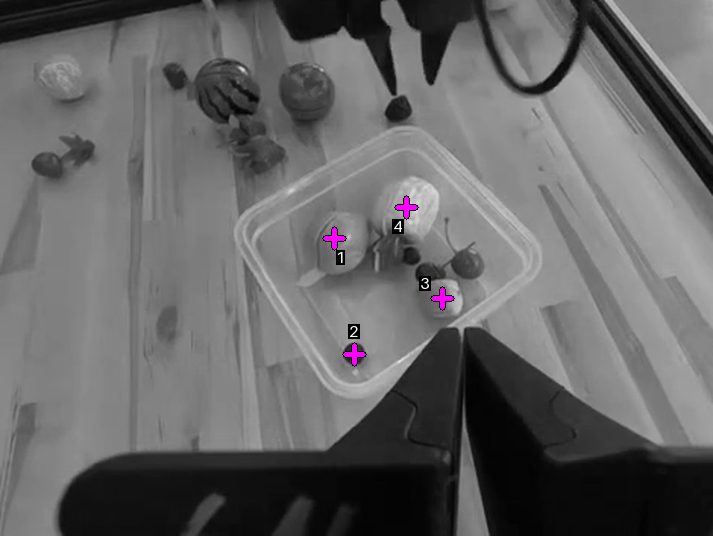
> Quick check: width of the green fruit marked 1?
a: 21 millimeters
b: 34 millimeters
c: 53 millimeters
c
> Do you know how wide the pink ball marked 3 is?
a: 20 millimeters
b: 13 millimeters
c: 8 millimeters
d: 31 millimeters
d
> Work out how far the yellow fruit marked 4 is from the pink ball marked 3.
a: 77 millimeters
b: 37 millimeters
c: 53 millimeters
a
